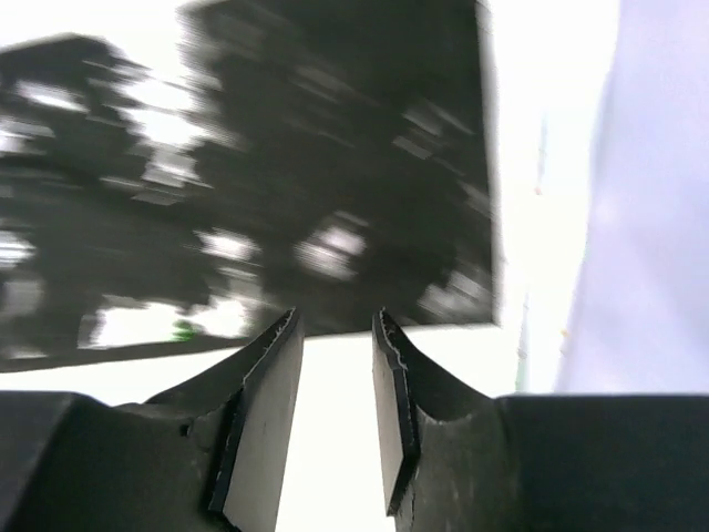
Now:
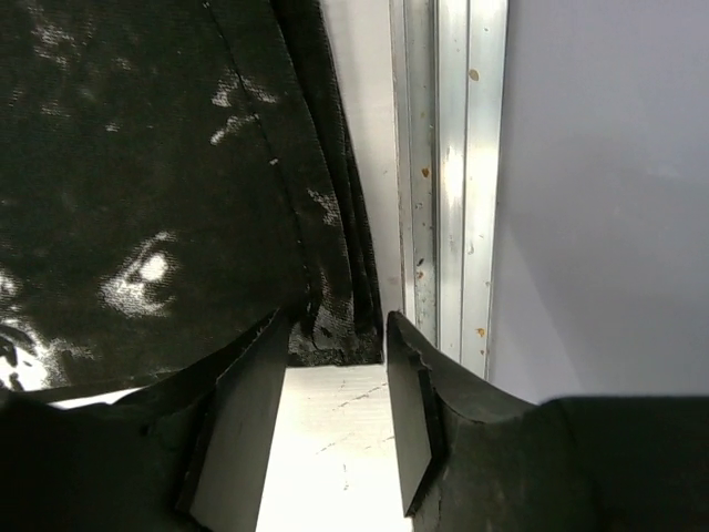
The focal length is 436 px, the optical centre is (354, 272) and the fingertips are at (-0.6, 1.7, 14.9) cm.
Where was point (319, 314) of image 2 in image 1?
[452, 276]
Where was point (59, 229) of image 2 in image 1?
[272, 205]
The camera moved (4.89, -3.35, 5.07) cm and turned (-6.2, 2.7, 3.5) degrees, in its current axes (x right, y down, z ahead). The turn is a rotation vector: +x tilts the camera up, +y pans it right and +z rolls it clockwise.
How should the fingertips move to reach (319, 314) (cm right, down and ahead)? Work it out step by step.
Same point in image 1: (452, 276)
Lens distortion: small
Corrected for the turn = (452, 276) rotated by (6.2, -2.7, -3.5) degrees = (430, 224)
Shift in x = 430 − 319 = 111 px
Pixels from centre = 430 − 354 = 76 px
Depth = (focal length × move right − pixels from centre × move ahead) ÷ shift = (436 × 4.89 − 76 × 5.07) ÷ 111 = (2132.04 − 385.32) ÷ 111 = 1746.72 ÷ 111 = 15.7 cm
Right of the camera = (x − centre x) × depth ÷ focal length = (319 − 354) × 15.7 ÷ 436 = -1.3 cm
Down from the camera = (y − centre y) × depth ÷ focal length = (314 − 272) × 15.7 ÷ 436 = 1.5 cm
From the fingertips = (right, down, depth) − fingertips = (-1.3, 1.5, 15.7) − (-0.6, 1.7, 14.9) = (-0.7, -0.2, 0.8) cm
Between the fingers? maybe
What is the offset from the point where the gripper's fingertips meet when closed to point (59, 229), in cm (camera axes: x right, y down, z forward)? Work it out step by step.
Same point in image 1: (272, 205)
Lens distortion: small
Corrected for the turn = (272, 205) rotated by (6.2, -2.7, -3.5) degrees = (243, 161)
Shift in x = 243 − 59 = 184 px
Pixels from centre = 243 − 354 = -111 px
Depth = (focal length × move right − pixels from centre × move ahead) ÷ shift = (436 × 4.89 − (-111) × 5.07) ÷ 184 = (2132.04 − (-562.77)) ÷ 184 = 2694.81 ÷ 184 = 14.6 cm
Right of the camera ≈ -10.1 cm
Down from the camera ≈ -1.5 cm
From the fingertips = (right, down, depth) − fingertips = (-10.1, -1.5, 14.6) − (-0.6, 1.7, 14.9) = (-9.5, -3.2, -0.3) cm
Between the fingers? no
